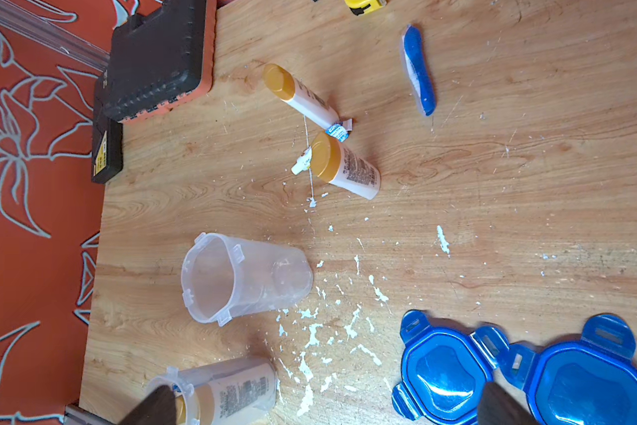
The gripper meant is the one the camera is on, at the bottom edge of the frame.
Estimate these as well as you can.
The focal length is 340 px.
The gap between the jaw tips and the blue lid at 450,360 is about 27.0 centimeters.
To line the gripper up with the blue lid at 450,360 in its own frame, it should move 11.6 centimeters to the right and 17.7 centimeters down.
